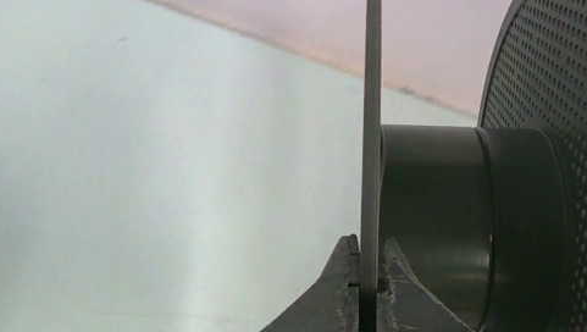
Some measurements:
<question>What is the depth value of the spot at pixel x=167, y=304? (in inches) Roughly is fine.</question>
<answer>Maybe 19 inches.</answer>
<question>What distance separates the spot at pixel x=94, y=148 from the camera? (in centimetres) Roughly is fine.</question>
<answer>The depth is 55 centimetres.</answer>
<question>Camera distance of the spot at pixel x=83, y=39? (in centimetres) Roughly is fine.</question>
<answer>That's 62 centimetres.</answer>
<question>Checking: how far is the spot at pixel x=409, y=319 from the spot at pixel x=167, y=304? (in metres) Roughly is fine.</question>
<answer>About 0.43 metres, straight-line.</answer>
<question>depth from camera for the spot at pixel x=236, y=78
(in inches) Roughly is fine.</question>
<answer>Roughly 27 inches from the viewpoint.</answer>
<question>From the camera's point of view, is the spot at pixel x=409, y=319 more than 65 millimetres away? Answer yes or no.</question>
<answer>Yes.</answer>
